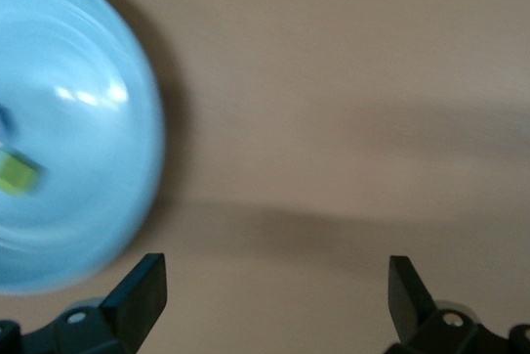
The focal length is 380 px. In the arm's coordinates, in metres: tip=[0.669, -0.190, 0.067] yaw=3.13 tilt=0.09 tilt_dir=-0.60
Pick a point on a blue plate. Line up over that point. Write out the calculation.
Blue plate: pixel (73, 163)
Spot straight below the gripper: (292, 229)
Error right in the image ≈ -0.135 m
Error up in the image ≈ 0.043 m
Image right, in the arm's axes = (cos(yaw), sin(yaw)) = (cos(3.13), sin(3.13)) = (-1.000, 0.012)
Image up, in the arm's axes = (-sin(yaw), cos(yaw)) = (-0.012, -1.000)
Move = error right × image right + error up × image up = -0.135 × (-1.000, 0.012) + 0.043 × (-0.012, -1.000) = (0.134, -0.045) m
New position = tip + move = (0.669, -0.190) + (0.134, -0.045) = (0.803, -0.235) m
Distance to move = √(0.134² + (-0.045)²) = 0.141 m
Lined up to begin with (within 0.02 m)? 0.141 ≥ 0.02, so no
